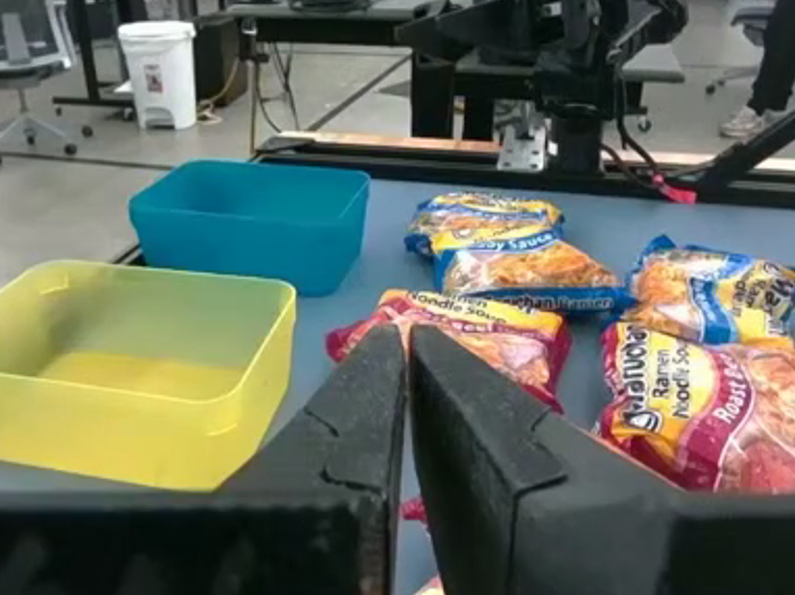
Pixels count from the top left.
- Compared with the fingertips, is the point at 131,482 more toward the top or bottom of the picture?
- bottom
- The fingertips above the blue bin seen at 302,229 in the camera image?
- no
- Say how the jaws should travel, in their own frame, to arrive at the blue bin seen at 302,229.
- left: 4.2 centimeters / down: 11.5 centimeters / forward: 38.5 centimeters
